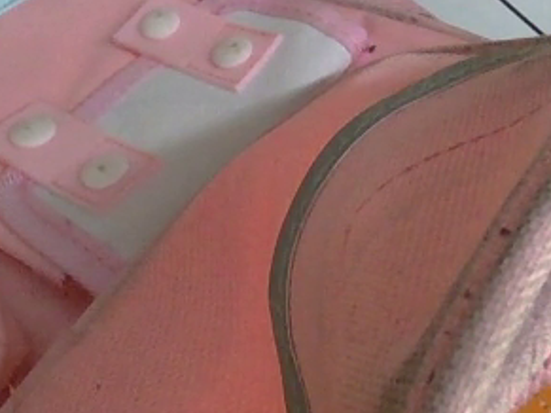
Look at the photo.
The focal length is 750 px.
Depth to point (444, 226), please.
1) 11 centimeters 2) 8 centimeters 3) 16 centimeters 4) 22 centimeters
2
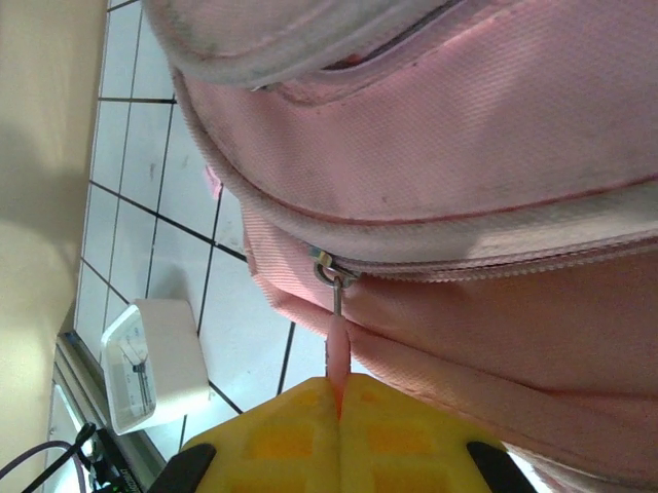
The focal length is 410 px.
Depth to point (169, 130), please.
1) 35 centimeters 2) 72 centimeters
1
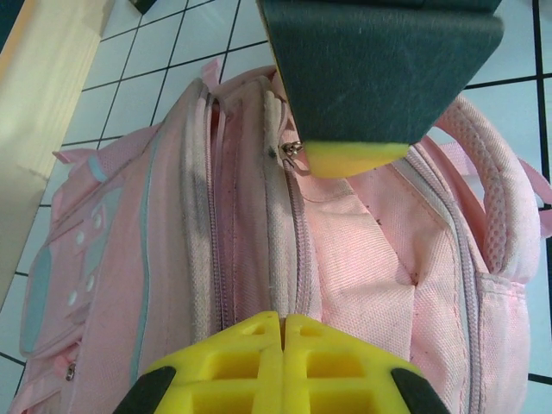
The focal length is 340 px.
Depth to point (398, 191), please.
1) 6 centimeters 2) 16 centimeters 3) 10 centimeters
2
